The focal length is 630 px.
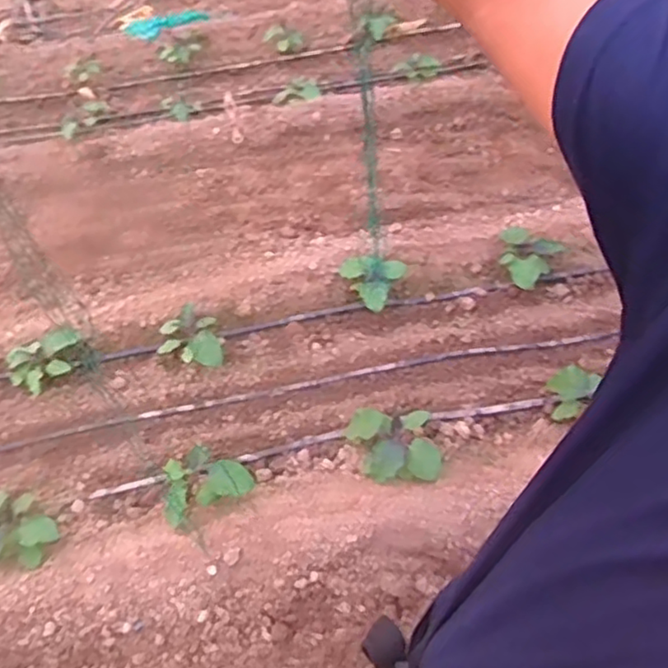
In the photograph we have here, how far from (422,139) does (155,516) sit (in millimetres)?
1943

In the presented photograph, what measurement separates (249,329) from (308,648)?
1041mm

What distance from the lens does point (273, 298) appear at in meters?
2.198

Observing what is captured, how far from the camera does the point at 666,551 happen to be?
0.253 m

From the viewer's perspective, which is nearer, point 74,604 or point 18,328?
point 74,604

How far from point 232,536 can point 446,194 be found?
1647 millimetres

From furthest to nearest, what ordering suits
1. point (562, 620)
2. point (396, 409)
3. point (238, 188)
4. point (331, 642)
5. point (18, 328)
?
point (238, 188) > point (18, 328) > point (396, 409) > point (331, 642) > point (562, 620)

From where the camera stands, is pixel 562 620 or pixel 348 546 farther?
pixel 348 546

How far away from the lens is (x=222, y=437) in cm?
196.2

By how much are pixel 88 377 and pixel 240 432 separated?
0.570 m

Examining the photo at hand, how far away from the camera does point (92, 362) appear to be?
7.008ft

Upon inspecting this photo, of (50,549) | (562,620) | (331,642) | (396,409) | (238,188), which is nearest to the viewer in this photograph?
(562,620)

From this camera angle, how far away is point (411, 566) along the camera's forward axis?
5.240 ft

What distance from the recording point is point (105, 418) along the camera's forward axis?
203.3 cm

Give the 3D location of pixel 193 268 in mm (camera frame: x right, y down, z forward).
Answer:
(-514, -240, 2315)

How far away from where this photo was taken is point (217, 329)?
7.039ft

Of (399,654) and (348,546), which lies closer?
(399,654)

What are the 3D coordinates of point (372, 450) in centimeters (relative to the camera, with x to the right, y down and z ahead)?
(10.7, 32.3, 174.9)

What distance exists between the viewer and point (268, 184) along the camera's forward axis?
2.702 m

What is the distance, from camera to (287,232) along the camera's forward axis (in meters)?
2.440

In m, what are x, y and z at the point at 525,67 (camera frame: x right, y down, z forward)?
(0.096, -0.133, 0.317)

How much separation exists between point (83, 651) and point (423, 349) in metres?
1.277

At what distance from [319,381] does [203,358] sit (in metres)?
0.397
